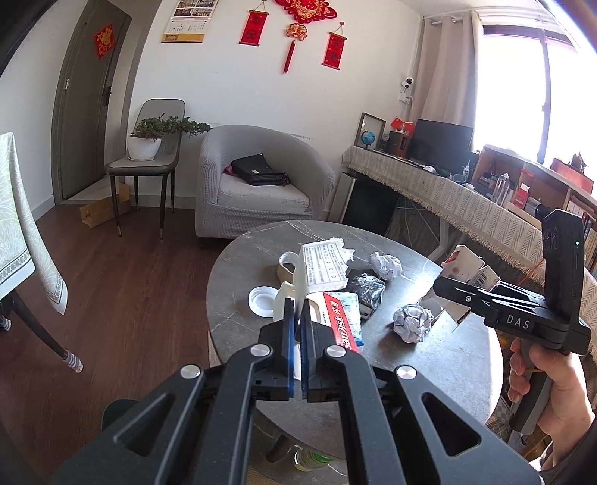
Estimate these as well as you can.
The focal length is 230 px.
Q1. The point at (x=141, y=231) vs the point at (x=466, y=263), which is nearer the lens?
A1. the point at (x=466, y=263)

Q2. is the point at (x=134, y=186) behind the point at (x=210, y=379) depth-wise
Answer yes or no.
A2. yes

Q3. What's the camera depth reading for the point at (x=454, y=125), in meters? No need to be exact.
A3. 1.1 metres

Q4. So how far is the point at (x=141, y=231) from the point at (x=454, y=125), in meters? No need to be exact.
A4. 2.2 metres

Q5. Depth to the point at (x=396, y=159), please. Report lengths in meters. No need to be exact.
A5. 1.2 metres

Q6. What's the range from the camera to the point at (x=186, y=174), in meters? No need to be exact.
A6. 1.5 metres

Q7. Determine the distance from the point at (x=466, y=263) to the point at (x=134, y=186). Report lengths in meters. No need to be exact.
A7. 1.9 metres

